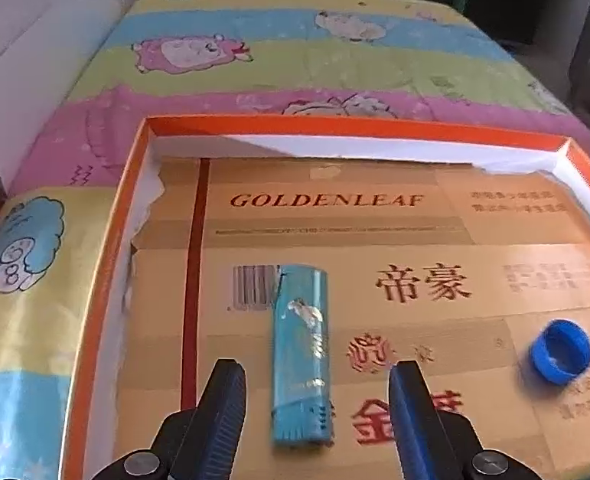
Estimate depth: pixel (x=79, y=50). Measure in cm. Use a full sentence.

Pixel (x=79, y=50) lies at roughly 42.1 centimeters from the camera.

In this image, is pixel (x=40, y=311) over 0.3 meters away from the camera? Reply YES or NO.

NO.

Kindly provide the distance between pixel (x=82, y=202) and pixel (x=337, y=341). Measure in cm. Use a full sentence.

The distance separating pixel (x=82, y=202) and pixel (x=337, y=341) is roughly 17.1 centimeters.

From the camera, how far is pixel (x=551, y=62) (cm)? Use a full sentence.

The distance from the camera to pixel (x=551, y=62) is 212.1 centimeters.

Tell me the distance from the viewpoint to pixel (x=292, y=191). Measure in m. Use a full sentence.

Pixel (x=292, y=191) lies at roughly 0.279 meters from the camera.

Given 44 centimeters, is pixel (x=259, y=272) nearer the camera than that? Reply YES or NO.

YES.

